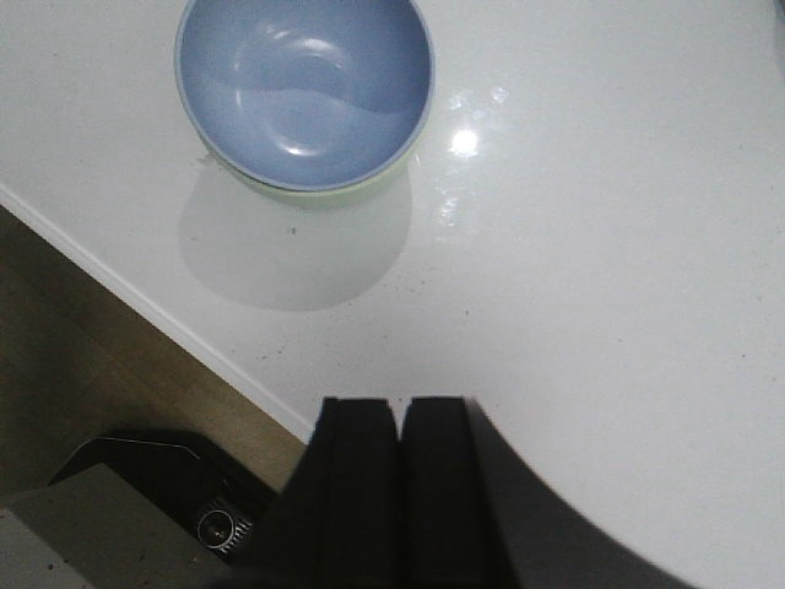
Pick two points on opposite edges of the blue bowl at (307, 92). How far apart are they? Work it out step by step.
Actual size: about 13.4 cm
Edge pixels: (180, 96), (429, 96)
Apparent size = 429 - 180 = 249 px
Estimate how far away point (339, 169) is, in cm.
37.2
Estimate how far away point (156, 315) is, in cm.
35.5
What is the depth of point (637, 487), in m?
0.33
